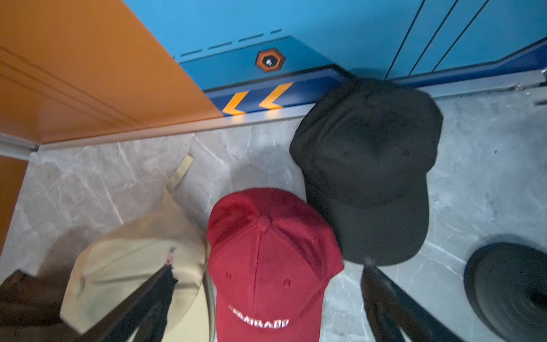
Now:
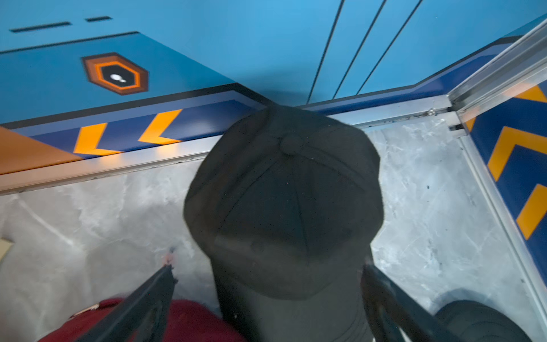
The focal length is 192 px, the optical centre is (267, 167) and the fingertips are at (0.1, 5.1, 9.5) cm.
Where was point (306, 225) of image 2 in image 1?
[379, 145]
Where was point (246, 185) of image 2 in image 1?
[341, 123]
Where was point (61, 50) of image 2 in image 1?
[252, 48]
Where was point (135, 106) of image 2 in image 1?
[269, 79]
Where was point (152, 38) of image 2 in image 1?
[296, 39]
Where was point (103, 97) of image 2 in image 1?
[256, 74]
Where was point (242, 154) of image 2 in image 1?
[339, 106]
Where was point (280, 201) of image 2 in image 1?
[363, 132]
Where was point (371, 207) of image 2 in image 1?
[427, 142]
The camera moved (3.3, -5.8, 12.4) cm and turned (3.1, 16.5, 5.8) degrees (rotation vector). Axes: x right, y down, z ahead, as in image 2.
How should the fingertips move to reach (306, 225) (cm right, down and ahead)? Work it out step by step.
Same point in image 1: (379, 145)
Lens distortion: small, but non-square pixels can throw off triangulation
Depth ≈ 13.4 cm
Right of the camera ≈ 2.7 cm
Down from the camera ≈ 3.8 cm
Offset = (right, down, depth) - fingertips = (2.7, 3.8, 13.4) - (0.1, 5.1, 9.5) = (2.6, -1.3, 3.9) cm
Would the fingertips close on that exact spot? no
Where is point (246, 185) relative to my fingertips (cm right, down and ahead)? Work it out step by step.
Same point in image 1: (341, 123)
Lens distortion: small, but non-square pixels can throw off triangulation
Depth ≈ 14.4 cm
Right of the camera = (x - centre x) · depth / focal length = (246 - 267) · 14.4 / 192 = -1.6 cm
Down from the camera = (y - centre y) · depth / focal length = (185 - 167) · 14.4 / 192 = 1.3 cm
Offset = (right, down, depth) - fingertips = (-1.6, 1.3, 14.4) - (0.1, 5.1, 9.5) = (-1.7, -3.8, 4.9) cm
Would the fingertips close on that exact spot? no
